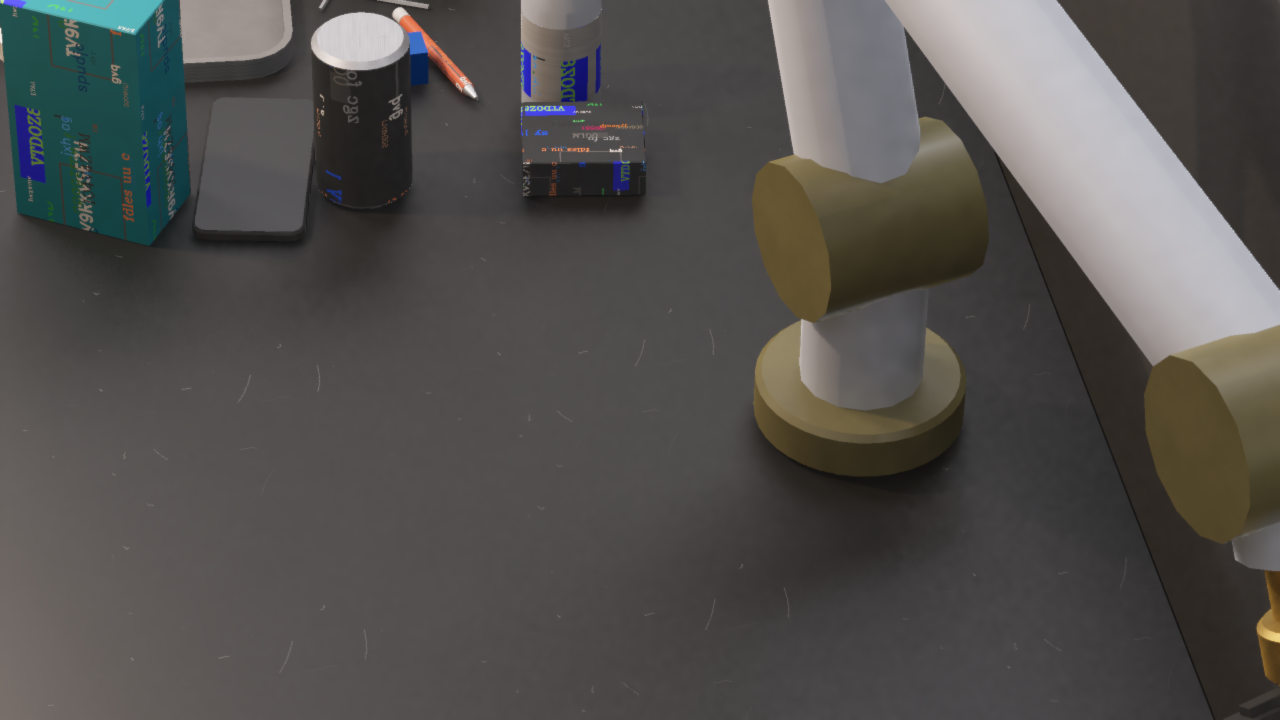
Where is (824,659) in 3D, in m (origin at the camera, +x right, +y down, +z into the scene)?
(0.111, 0.181, 2.716)

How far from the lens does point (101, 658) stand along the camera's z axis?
8.882 feet

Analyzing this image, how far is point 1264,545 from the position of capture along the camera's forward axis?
93.43 inches

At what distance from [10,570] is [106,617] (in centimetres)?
7.6

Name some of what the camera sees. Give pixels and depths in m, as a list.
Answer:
- can (362, 110): 3.007 m

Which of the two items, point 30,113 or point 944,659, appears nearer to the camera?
point 944,659

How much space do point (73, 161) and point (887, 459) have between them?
23.36 inches

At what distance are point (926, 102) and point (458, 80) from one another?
0.33 meters

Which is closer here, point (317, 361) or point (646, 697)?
point (646, 697)

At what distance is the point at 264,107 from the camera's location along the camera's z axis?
10.305ft

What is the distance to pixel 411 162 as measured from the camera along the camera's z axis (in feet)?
10.07

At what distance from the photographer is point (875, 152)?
275.0cm

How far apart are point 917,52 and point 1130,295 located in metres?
0.82

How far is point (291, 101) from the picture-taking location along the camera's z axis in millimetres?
3147

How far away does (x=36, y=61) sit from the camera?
2965mm

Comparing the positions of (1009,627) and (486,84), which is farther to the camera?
(486,84)

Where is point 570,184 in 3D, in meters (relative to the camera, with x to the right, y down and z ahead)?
(-0.047, -0.120, 3.072)

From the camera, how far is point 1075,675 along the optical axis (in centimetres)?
270.8
